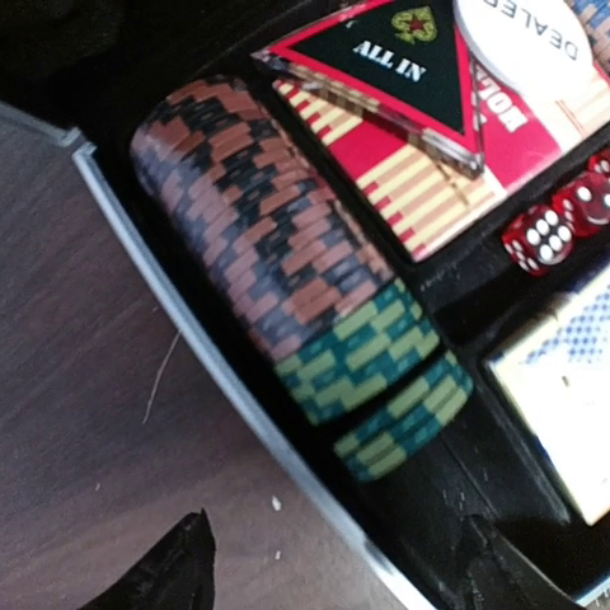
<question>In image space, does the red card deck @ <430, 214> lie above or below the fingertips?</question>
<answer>Above</answer>
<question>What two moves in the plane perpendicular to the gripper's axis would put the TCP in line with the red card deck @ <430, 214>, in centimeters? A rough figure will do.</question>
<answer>Right by 2 centimeters, up by 7 centimeters</answer>
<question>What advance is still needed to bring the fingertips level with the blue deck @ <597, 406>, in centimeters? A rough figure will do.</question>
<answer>Roughly 2 centimeters</answer>
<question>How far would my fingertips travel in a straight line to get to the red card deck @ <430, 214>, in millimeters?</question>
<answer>Roughly 85 millimeters</answer>
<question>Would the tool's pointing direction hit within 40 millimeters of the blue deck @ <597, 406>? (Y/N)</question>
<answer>N</answer>
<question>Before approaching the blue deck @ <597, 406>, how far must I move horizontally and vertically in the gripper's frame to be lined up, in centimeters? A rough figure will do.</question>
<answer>Right by 8 centimeters, up by 2 centimeters</answer>
